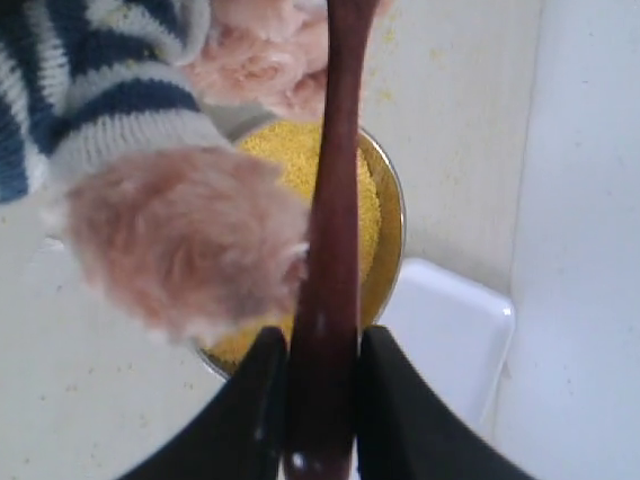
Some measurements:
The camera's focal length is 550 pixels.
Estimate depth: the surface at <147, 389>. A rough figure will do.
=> 30 centimetres.
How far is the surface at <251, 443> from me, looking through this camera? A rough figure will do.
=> 8 centimetres.
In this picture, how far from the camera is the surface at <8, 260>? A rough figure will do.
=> 25 centimetres.
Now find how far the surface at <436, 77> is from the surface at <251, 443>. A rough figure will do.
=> 37 centimetres.
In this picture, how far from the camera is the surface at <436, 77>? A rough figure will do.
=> 40 centimetres.
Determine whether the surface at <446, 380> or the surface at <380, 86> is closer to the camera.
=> The surface at <380, 86>.
